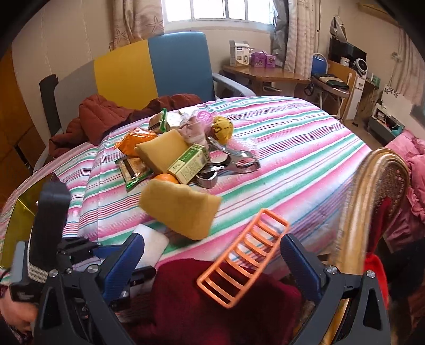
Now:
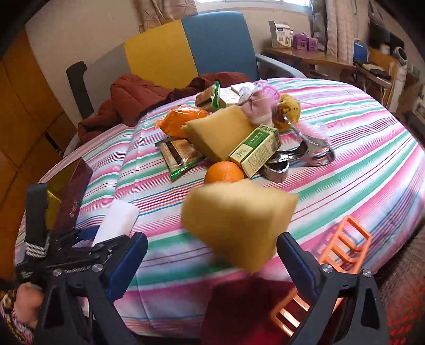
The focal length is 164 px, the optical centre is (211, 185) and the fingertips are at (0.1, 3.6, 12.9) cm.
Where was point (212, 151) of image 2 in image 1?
[156, 166]
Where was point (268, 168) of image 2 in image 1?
[199, 177]
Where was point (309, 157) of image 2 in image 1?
[237, 167]
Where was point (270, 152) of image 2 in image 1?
[200, 164]
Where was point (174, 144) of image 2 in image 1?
[130, 161]
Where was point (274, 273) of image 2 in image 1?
[202, 255]
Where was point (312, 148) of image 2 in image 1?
[236, 159]
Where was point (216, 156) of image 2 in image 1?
[158, 170]
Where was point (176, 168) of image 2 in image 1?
[130, 181]
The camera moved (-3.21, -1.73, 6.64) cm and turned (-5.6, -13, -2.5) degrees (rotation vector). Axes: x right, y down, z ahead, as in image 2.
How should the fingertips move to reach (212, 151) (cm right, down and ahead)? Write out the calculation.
Same point in image 1: (156, 166)
Lens distortion: too large to triangulate
Estimated depth ≈ 21.1 cm
Right of the camera = (x − centre x) × depth / focal length = (212 − 211) × 21.1 / 164 = 0.1 cm
Down from the camera = (y − centre y) × depth / focal length = (151 − 185) × 21.1 / 164 = -4.4 cm
From the fingertips = (right, down, depth) − fingertips = (0.1, -4.4, 21.1) − (0.1, 3.6, 12.9) = (0.0, -8.0, 8.2) cm
Between the fingers? no
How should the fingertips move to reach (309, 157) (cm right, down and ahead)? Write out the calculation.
Same point in image 1: (237, 167)
Lens distortion: too large to triangulate
Estimated depth ≈ 19.9 cm
Right of the camera ≈ 13.8 cm
Down from the camera ≈ -3.9 cm
From the fingertips = (right, down, depth) − fingertips = (13.8, -3.9, 19.9) − (0.1, 3.6, 12.9) = (13.7, -7.5, 7.0) cm
Between the fingers? no
